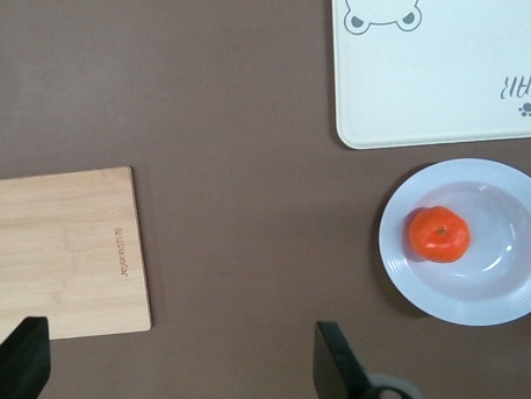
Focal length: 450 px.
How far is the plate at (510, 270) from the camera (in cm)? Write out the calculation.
Actual span ≈ 23.6 cm
Edge pixels: (473, 159), (473, 325)
Span in pixels = 325 − 159 = 166 px
Distance from the camera = focal length × actual span ÷ span in pixels = 450 × 23.6 ÷ 166 = 64.0 cm
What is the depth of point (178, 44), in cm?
60.8
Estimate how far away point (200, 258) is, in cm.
64.9
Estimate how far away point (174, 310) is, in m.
0.659
